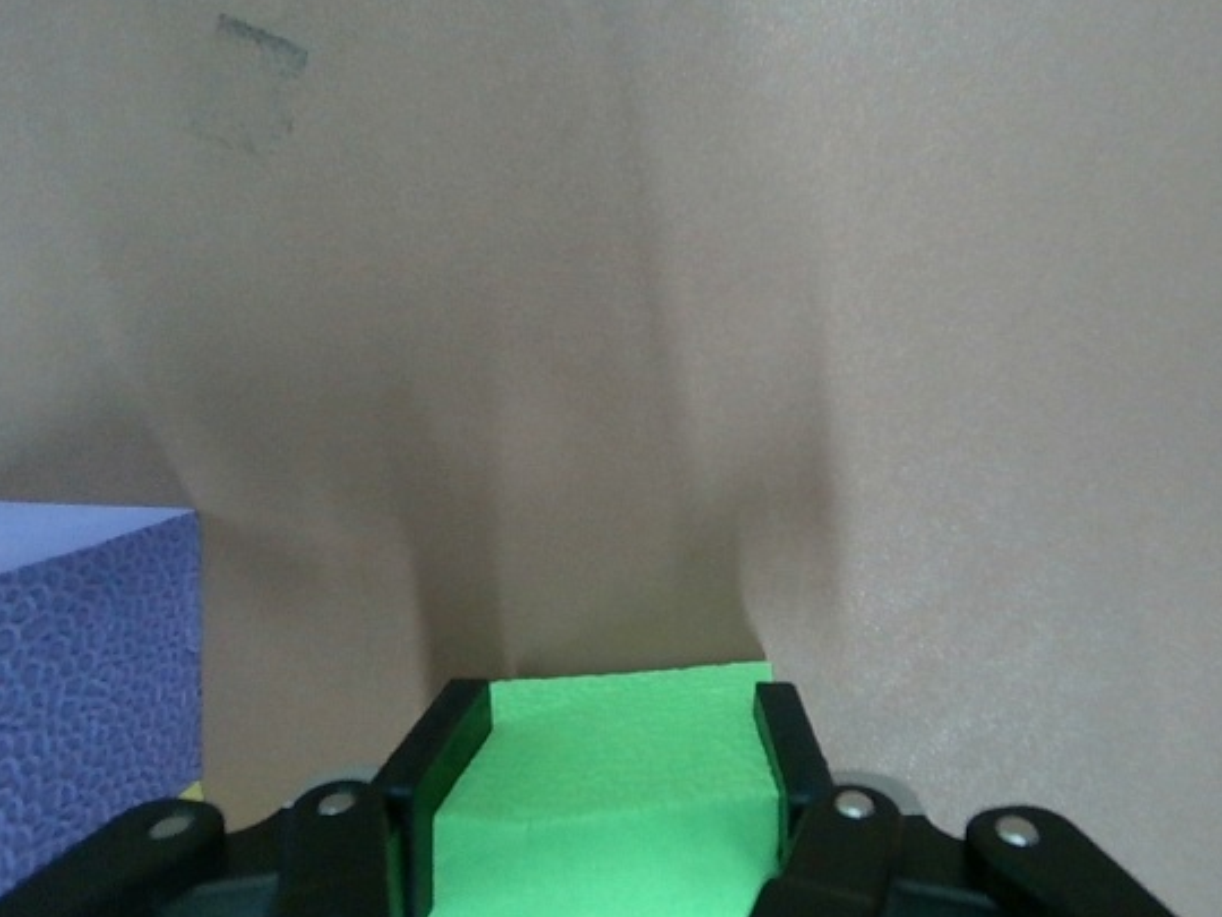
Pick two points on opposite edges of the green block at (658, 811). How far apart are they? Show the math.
Physical size ≈ 4.9 cm
Edge pixels: (440, 811), (777, 811)
Size in pixels = 777 − 440 = 337 px
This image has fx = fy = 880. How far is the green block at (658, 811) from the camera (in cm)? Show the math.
Depth = focal length × physical size / size in pixels = 880 × 4.9 / 337 = 12.8 cm
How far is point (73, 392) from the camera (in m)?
0.186
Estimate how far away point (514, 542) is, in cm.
18.4
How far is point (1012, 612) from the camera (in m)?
0.181
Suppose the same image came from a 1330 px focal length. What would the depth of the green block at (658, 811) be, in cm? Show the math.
Depth = focal length × physical size / size in pixels = 1330 × 4.9 / 337 = 19.3 cm
